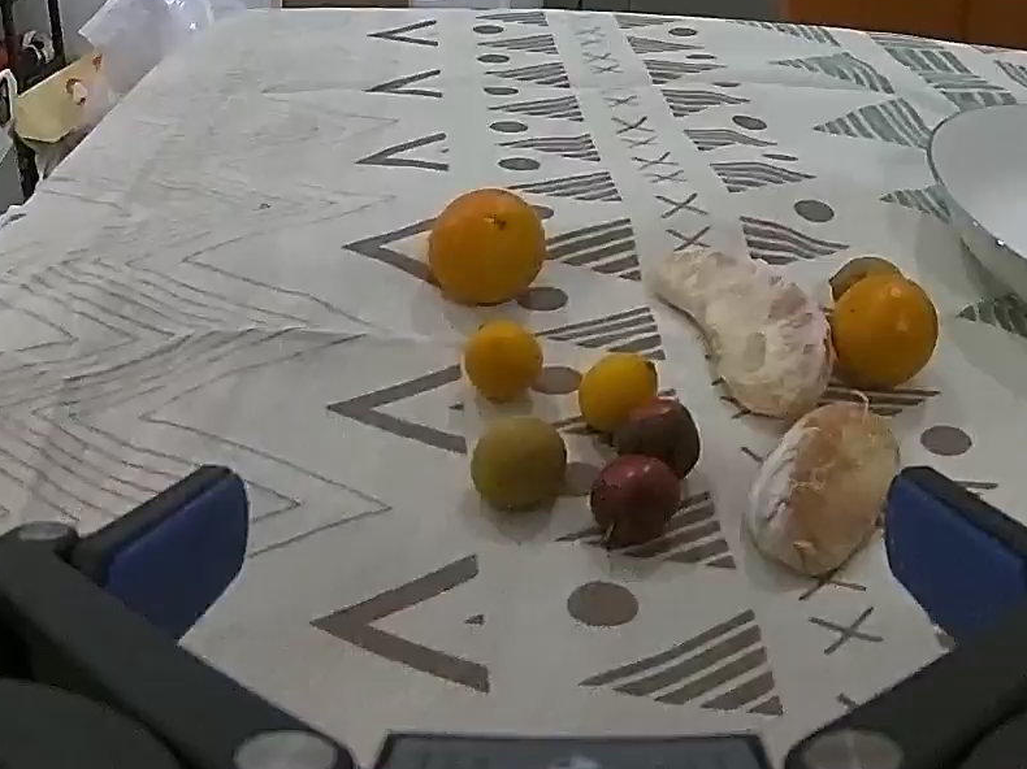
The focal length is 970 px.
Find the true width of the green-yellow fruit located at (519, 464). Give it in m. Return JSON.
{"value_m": 0.028}

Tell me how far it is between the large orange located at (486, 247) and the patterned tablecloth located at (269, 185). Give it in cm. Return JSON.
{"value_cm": 13.5}

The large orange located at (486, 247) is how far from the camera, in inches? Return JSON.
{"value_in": 13.6}

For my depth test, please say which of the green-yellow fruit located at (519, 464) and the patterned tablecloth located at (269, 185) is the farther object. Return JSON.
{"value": "patterned tablecloth"}

